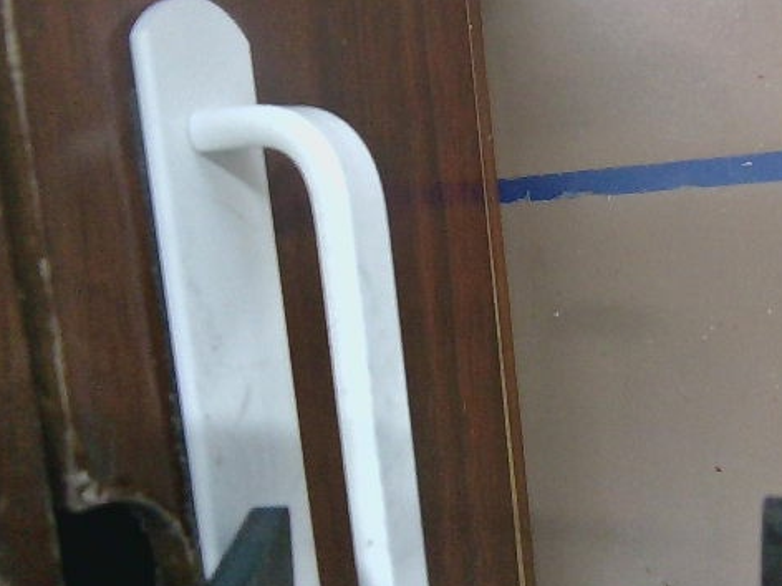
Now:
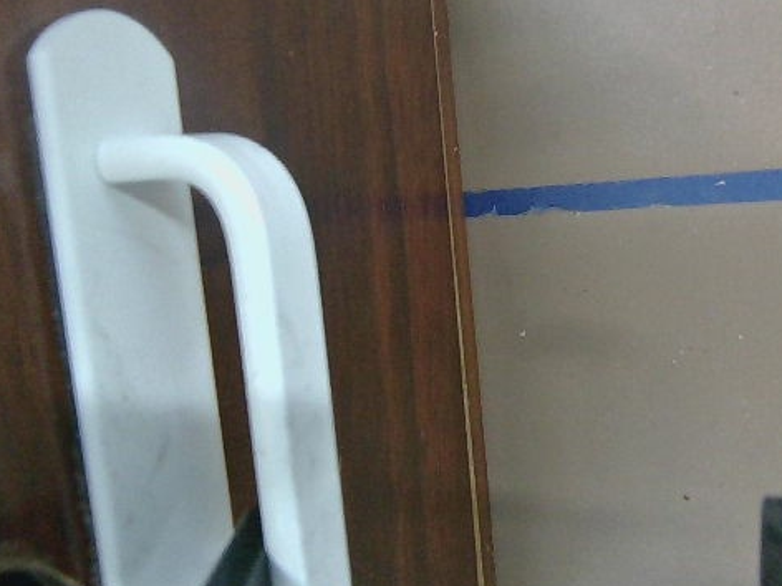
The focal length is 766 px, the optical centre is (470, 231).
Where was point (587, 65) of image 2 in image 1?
[616, 54]
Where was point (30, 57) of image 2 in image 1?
[133, 35]
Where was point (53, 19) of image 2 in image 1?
[149, 2]
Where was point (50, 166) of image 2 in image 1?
[149, 135]
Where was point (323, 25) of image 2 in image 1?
[372, 16]
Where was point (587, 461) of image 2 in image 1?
[621, 436]
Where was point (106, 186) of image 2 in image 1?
[197, 154]
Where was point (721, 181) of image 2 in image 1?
[748, 161]
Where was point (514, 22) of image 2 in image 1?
[545, 14]
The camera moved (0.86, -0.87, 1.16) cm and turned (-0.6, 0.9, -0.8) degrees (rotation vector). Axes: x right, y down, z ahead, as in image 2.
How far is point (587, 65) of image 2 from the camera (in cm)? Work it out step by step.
In image 1: (616, 54)
Lens distortion: small
Without the rotation = (616, 54) rotated by (0.6, -0.9, 0.8) degrees = (606, 48)
Parallax in x = 606 - 587 = 19 px
Pixels from centre = 606 - 470 = 136 px
Depth = (focal length × move right - pixels from centre × move ahead) / parallax = (766 × 0.86 - 136 × 1.16) / 19 = (658.76 - 157.76) / 19 = 501 / 19 = 26.4 cm
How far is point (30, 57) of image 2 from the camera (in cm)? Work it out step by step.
In image 1: (133, 35)
Lens distortion: small
Without the rotation = (133, 35) rotated by (0.6, -0.9, 0.8) degrees = (120, 20)
Parallax in x = 120 - 30 = 90 px
Pixels from centre = 120 - 470 = -350 px
Depth = (focal length × move right - pixels from centre × move ahead) / parallax = (766 × 0.86 - (-350) × 1.16) / 90 = (658.76 - (-406)) / 90 = 1064.76 / 90 = 11.8 cm
